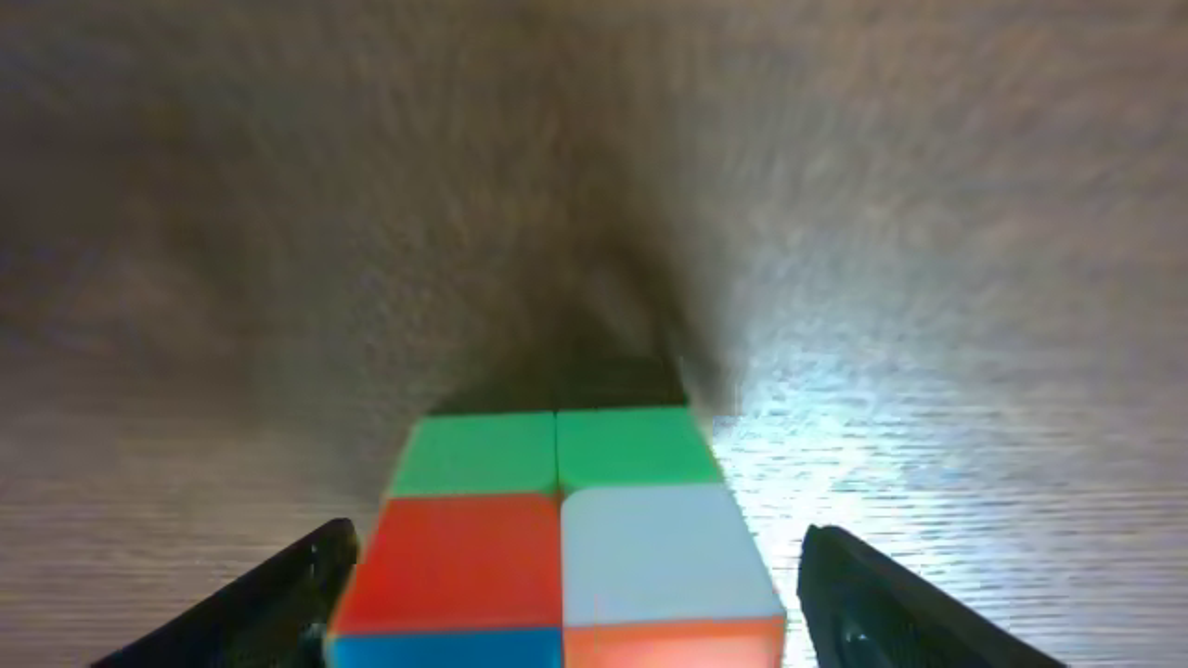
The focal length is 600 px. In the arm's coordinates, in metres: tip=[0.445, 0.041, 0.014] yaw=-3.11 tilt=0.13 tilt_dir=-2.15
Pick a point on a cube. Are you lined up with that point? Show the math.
Cube: pixel (555, 539)
Spot straight below the gripper: (580, 479)
Gap right in the image: about -0.004 m
Gap up in the image: about 0.016 m (as if seen from straight overhead; perspective puts the point's pixel below the landing spot)
Image right, in the arm's axes = (cos(yaw), sin(yaw)) = (cos(-3.11), sin(-3.11)) = (-1.000, -0.032)
Image up, in the arm's axes = (-sin(yaw), cos(yaw)) = (0.032, -1.000)
Move = gap right * image right + gap up * image up = -0.004 * (-1.000, -0.032) + 0.016 * (0.032, -1.000) = (0.005, -0.016) m
Goal = tip + move = (0.445, 0.041) + (0.005, -0.016) = (0.450, 0.025) m
Distance to move = sqrt(0.005^2 + (-0.016)^2) = 0.017 m
Lined up (within 0.02 m)? 0.017 < 0.02, so yes
